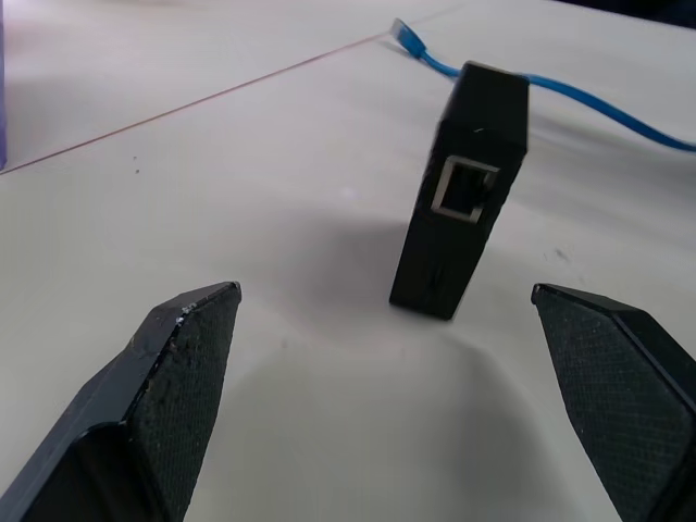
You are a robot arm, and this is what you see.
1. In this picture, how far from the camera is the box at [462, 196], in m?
0.103 m
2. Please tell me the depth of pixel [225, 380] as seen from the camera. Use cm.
10.1 cm
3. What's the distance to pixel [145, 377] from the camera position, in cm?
6.1 cm
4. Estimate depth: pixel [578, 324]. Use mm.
85 mm
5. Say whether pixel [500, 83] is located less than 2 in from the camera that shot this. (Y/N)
N
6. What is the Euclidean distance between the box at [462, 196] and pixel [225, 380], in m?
0.071 m
